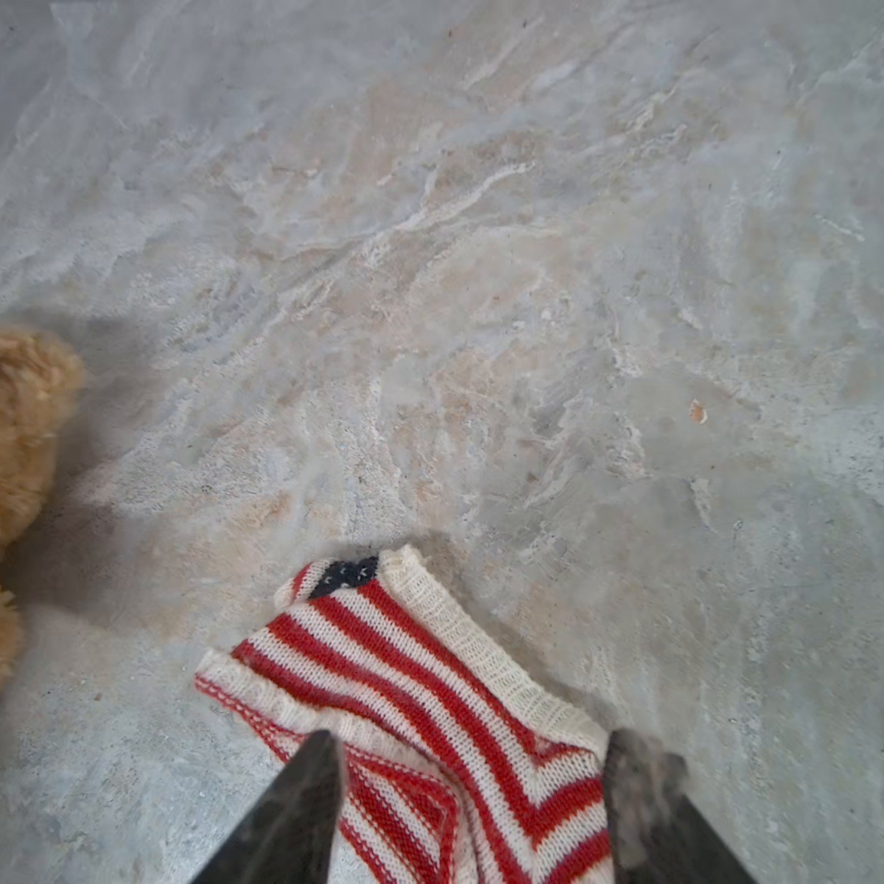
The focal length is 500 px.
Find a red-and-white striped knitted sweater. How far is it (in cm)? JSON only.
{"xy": [471, 756], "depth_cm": 20.5}
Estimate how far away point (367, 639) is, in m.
0.21
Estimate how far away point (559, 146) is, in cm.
31.1
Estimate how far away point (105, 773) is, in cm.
24.0
